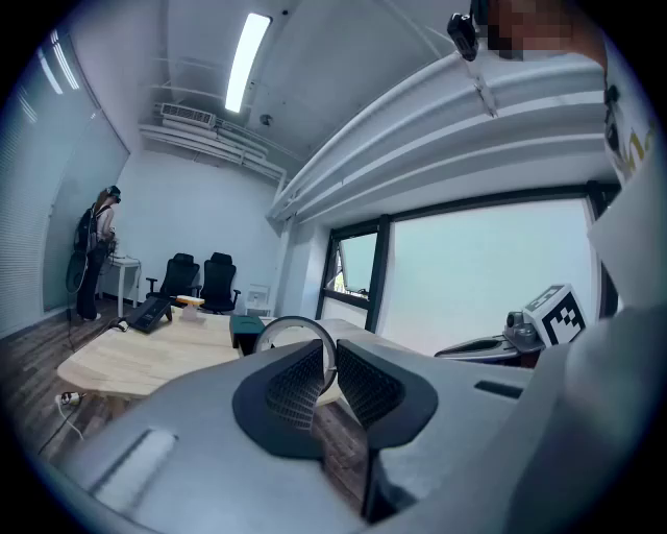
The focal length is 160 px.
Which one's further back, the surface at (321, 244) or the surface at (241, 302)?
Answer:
surface at (241, 302)
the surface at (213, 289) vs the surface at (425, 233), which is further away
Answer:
surface at (213, 289)
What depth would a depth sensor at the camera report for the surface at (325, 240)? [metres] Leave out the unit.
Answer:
2.27
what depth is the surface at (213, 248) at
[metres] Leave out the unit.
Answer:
2.27
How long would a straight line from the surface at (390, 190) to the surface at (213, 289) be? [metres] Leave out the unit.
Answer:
2.79
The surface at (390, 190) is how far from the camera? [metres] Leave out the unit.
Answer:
1.20
